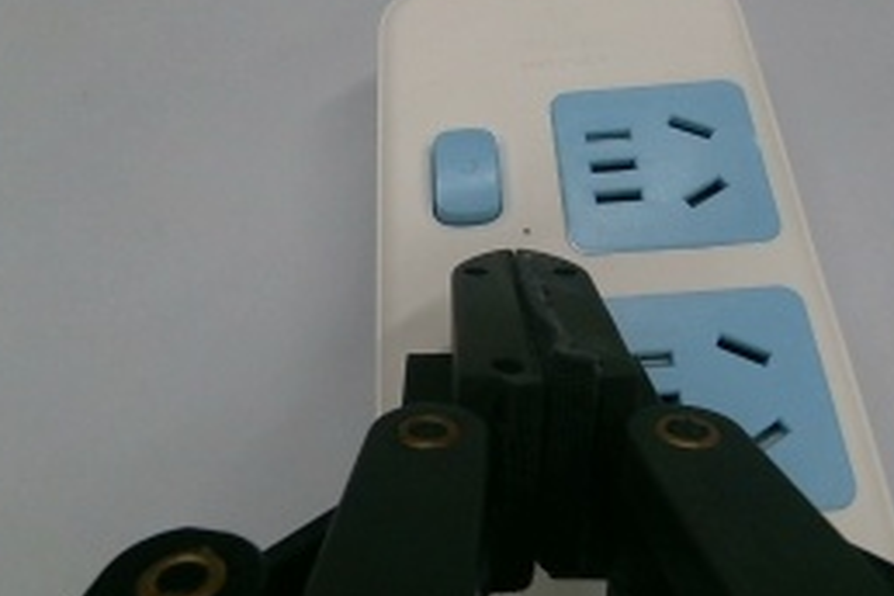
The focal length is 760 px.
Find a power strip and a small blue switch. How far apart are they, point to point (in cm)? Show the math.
Power strip: pixel (580, 143), depth ~ 13.0 cm
Small blue switch: pixel (462, 150), depth ~ 12.9 cm
Difference across the image ~ 2.0 cm
Depth difference = 13.0 - 12.9 = 0.1 cm
Straight-line distance = sqrt(difference across the image**2 + depth difference**2) = sqrt(2.0**2 + 0.1**2) = 2.0 cm
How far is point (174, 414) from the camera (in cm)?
14.5
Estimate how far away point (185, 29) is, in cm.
19.2
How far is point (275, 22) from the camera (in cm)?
19.0
